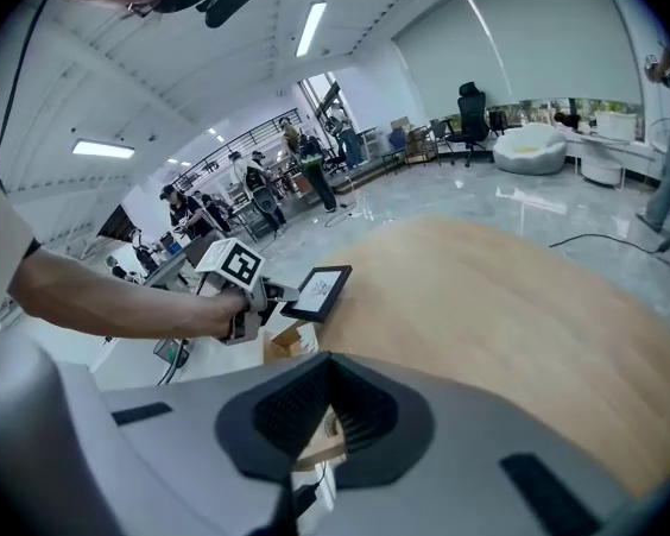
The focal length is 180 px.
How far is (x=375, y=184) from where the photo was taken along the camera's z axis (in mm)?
2953

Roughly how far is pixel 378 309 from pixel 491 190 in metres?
1.827

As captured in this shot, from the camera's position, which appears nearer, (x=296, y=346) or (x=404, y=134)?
(x=296, y=346)

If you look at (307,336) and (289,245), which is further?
(289,245)

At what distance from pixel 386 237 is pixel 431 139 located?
3.554m

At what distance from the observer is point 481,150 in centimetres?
196.9

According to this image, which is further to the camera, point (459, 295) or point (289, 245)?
point (289, 245)

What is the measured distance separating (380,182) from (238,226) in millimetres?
3335

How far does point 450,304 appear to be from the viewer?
26.8 centimetres

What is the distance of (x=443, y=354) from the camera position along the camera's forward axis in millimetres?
216

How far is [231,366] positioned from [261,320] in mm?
1088

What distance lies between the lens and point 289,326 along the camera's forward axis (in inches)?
19.44

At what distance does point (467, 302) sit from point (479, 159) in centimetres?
308.9

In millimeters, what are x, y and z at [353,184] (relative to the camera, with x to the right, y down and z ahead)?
(362, -1640, 3346)

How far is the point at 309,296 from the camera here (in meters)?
0.376

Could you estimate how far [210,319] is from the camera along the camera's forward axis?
22.5 centimetres

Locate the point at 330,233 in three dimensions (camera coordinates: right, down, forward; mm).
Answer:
(-48, -387, 1992)

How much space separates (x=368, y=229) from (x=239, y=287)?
1.525 m

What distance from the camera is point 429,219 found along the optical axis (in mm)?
498

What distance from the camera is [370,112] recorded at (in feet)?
11.552

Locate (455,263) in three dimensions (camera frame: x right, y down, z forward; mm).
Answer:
(247, -10, 329)

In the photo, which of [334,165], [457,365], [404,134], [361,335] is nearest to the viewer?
[457,365]

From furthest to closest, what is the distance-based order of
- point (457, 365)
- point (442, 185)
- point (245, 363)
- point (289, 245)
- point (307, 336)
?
point (289, 245) > point (442, 185) > point (245, 363) > point (307, 336) > point (457, 365)
